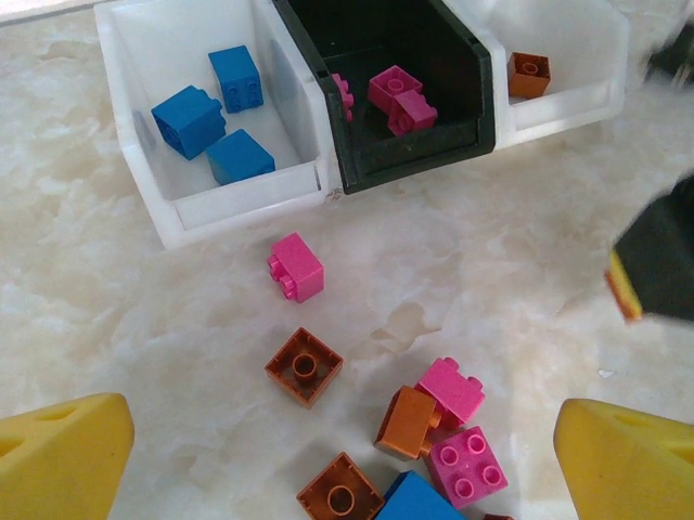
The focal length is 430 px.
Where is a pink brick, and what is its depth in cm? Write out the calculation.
Pixel: (295, 265)
Endpoints: (275, 242), (314, 295)
Apparent size = √((314 − 275)² + (295 − 242)²) = 66 px
True size ≈ 4.2 cm
Distance = focal length × true size ÷ apparent size = 430 × 4.2 ÷ 66 = 27.4 cm
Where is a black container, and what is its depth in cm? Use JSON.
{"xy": [350, 38], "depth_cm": 38.1}
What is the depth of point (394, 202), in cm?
32.2
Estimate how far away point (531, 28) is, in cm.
38.3
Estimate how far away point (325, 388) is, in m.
0.247
